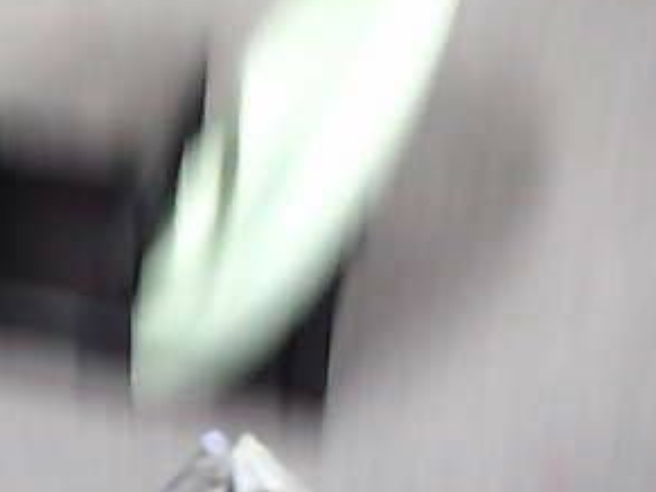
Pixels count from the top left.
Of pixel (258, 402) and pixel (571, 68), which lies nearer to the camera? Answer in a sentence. Looking at pixel (258, 402) and pixel (571, 68), what sits nearer the lens is pixel (258, 402).
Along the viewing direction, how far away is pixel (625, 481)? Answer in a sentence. Seen from the camera, pixel (625, 481) lies at a depth of 38.5cm.
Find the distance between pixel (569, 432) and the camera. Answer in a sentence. From where the picture was taken, pixel (569, 432) is about 39.9cm away.
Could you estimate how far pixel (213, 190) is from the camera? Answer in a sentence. Looking through the camera, pixel (213, 190) is about 44.8cm away.
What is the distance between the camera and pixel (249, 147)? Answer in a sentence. Measured from the camera, pixel (249, 147) is 44.5cm away.
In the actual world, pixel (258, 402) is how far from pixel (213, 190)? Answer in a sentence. The estimated distance from pixel (213, 190) to pixel (258, 402) is 10.4cm.
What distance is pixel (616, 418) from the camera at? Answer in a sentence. In camera coordinates, pixel (616, 418) has a depth of 40.4cm.
